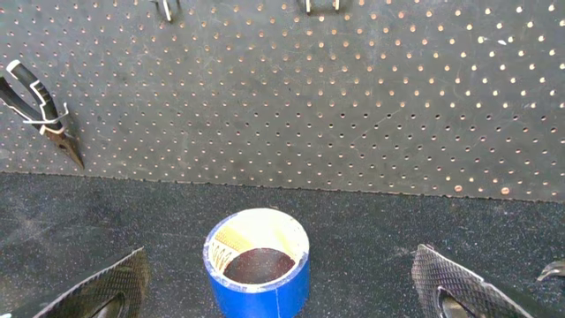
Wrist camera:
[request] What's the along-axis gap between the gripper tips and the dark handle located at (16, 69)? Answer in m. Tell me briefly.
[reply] Looks like 0.260 meters.
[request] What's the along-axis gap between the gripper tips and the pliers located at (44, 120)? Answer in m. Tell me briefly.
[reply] Looks like 0.274 meters.
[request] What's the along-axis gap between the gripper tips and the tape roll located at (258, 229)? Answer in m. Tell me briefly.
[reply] Looks like 0.151 meters.
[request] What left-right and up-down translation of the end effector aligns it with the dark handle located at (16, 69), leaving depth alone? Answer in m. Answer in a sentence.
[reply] Move the gripper 0.307 meters left and 0.011 meters up.
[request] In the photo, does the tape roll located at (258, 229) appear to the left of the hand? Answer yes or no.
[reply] Yes.
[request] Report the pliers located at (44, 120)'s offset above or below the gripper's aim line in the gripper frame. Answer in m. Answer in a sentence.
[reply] The up/down move of the end effector in its own frame that lines it up with the pliers located at (44, 120) is 0.055 meters down.
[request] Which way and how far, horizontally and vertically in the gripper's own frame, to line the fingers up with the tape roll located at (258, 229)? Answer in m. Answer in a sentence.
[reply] The in-plane displacement from the gripper axis to the tape roll located at (258, 229) amounts to 0.026 meters left and 0.124 meters down.
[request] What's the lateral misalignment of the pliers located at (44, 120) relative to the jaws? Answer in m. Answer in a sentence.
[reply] I'd say 0.312 meters left.
